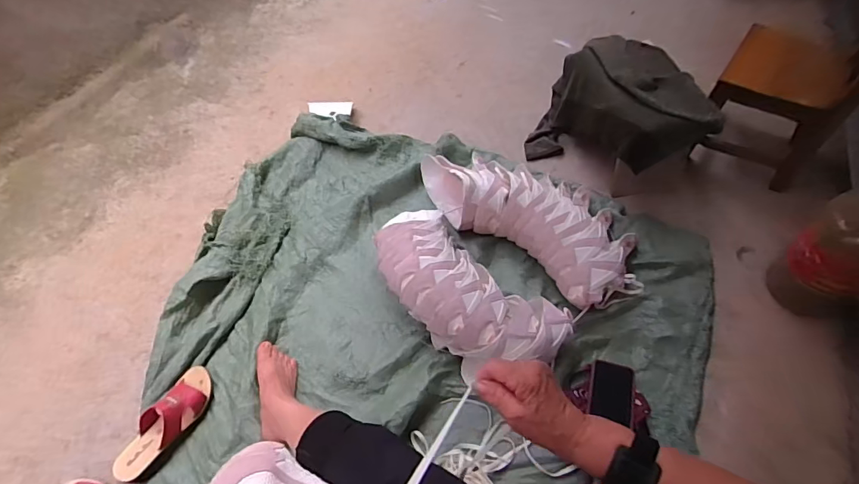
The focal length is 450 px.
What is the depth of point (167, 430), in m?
0.858
